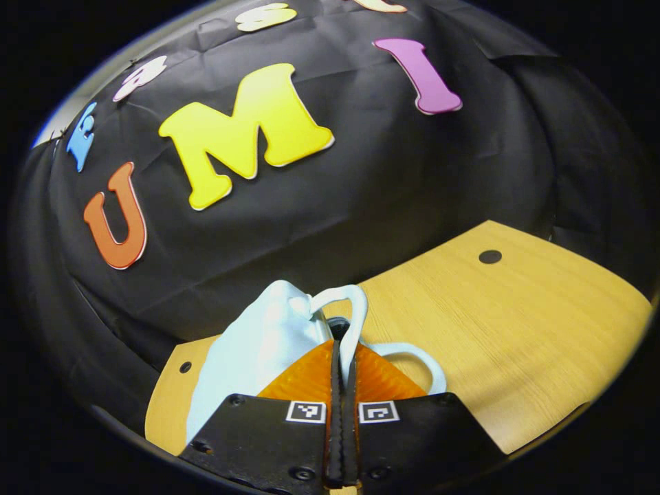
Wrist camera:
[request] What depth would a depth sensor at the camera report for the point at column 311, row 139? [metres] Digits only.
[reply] 0.370
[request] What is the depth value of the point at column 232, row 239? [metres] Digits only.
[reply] 0.428
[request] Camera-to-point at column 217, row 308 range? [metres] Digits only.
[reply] 0.486
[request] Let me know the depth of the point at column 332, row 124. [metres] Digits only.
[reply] 0.363
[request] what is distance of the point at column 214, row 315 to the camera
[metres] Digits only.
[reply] 0.494
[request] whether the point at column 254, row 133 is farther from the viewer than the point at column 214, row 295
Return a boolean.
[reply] false
